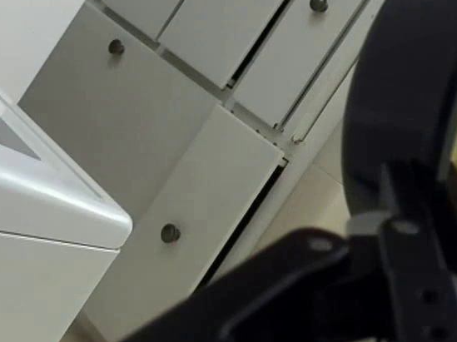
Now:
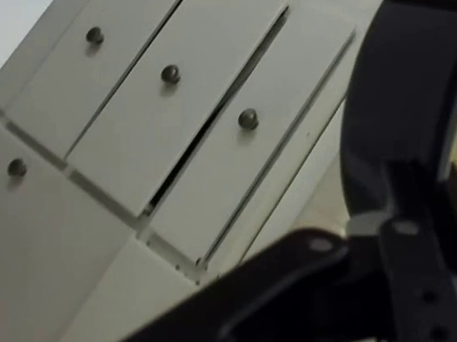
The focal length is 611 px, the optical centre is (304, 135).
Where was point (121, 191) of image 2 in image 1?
[206, 67]
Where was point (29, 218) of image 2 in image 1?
[129, 90]
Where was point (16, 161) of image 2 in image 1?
[115, 42]
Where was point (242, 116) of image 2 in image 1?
[313, 0]
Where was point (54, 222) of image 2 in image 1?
[151, 94]
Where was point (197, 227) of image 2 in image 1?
[274, 97]
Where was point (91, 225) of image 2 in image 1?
[183, 96]
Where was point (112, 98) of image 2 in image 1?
out of view
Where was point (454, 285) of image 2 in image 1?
on the gripper
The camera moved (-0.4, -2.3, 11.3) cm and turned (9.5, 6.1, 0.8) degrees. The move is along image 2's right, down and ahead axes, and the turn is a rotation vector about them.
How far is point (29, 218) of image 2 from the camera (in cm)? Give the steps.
In image 1: (129, 90)
Lens distortion: small
Corrected for the turn = (129, 90) rotated by (-9.5, -6.1, -0.8) degrees = (56, 195)
Shift in x = 56 - 29 = 27 px
Pixels from centre = 56 - 304 = -248 px
Depth = (focal length * move right - pixels from centre * move ahead) / shift = (611 * (-0.4) - (-248) * 11.3) / 27 = (-244.4 - (-2802.4)) / 27 = 2558 / 27 = 94.7 cm
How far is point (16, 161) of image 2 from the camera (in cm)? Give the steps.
In image 1: (115, 42)
Lens distortion: small
Corrected for the turn = (115, 42) rotated by (-9.5, -6.1, -0.8) degrees = (43, 146)
Shift in x = 43 - 16 = 27 px
Pixels from centre = 43 - 304 = -261 px
Depth = (focal length * move right - pixels from centre * move ahead) / shift = (611 * (-0.4) - (-261) * 11.3) / 27 = (-244.4 - (-2949.3)) / 27 = 2704.9 / 27 = 100.2 cm
